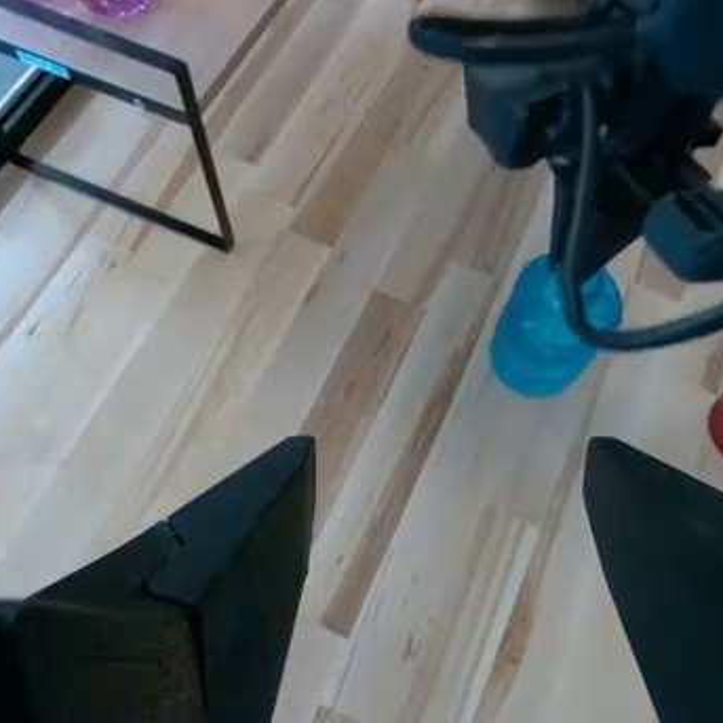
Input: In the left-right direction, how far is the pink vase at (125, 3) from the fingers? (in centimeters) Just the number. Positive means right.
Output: -17.8
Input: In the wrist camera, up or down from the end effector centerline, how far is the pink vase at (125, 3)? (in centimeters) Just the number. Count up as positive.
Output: +11.3
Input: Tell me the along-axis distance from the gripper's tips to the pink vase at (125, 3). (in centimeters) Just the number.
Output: 36.3
